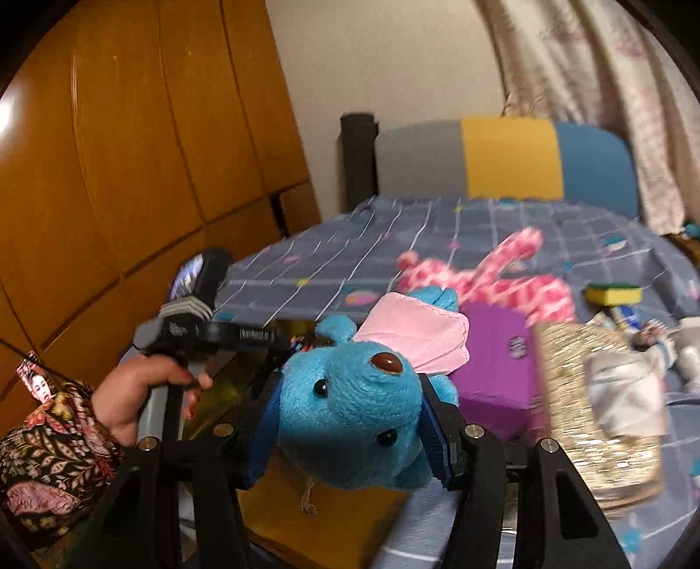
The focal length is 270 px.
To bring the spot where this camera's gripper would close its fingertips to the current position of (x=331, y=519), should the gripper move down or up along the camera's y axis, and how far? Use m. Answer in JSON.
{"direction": "down", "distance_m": 0.155}

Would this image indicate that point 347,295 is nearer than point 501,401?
No

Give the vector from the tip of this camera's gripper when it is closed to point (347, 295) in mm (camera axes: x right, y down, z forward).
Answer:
(-2, -57, 386)

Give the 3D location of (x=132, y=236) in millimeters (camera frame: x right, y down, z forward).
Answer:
(-684, -223, 631)

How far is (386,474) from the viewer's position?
0.316ft

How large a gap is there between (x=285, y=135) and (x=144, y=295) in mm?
1043

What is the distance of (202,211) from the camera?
0.866 m

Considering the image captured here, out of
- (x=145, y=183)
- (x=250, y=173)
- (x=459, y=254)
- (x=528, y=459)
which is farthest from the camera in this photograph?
(x=250, y=173)

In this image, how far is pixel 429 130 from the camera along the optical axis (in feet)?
2.809

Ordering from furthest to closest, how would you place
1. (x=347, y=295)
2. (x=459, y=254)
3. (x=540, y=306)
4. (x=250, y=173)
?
1. (x=250, y=173)
2. (x=459, y=254)
3. (x=347, y=295)
4. (x=540, y=306)

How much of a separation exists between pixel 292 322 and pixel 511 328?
31.9cm

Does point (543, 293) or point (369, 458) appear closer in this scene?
point (369, 458)

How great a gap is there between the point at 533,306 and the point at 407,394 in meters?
0.213

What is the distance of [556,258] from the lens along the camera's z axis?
503mm

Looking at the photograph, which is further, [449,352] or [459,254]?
[459,254]

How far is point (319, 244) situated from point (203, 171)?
56.8cm

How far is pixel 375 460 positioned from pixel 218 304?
645 millimetres

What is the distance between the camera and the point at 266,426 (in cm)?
8.5

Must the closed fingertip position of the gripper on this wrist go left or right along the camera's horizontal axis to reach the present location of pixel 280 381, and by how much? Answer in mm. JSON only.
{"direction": "left", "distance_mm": 29}

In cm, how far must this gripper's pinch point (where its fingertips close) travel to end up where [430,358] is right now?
4.4

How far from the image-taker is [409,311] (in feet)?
0.510

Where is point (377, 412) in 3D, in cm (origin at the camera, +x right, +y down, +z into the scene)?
(1.0, 3.6, 8.6)

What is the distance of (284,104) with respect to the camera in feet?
3.688

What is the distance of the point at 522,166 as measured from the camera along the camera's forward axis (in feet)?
2.327

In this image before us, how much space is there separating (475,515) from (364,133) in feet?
4.245

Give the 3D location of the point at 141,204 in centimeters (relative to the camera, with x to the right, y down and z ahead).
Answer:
(-67.2, -33.1, 63.7)

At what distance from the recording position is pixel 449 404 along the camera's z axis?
0.297 feet
